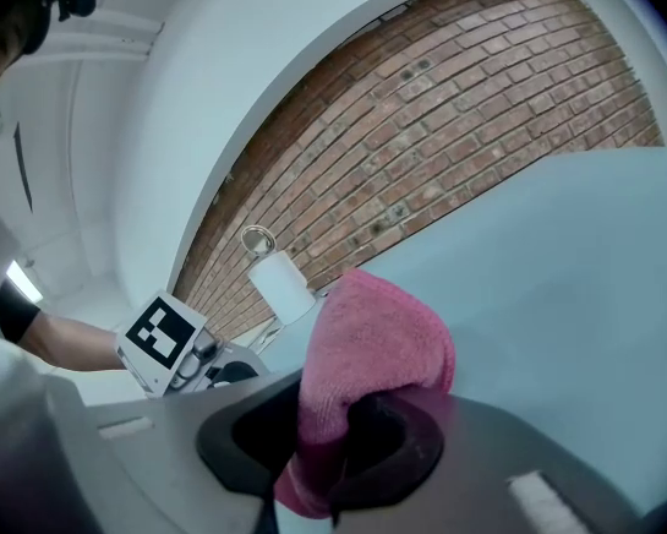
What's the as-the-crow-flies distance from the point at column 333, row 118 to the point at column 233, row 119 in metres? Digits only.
0.353
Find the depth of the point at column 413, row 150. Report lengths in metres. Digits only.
0.499
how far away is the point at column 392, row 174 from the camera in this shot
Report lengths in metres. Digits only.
0.547
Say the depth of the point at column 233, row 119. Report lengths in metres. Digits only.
0.513
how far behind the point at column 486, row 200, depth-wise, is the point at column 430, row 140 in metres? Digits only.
0.072
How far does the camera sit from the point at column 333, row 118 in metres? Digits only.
0.540
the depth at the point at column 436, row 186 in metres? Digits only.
0.511
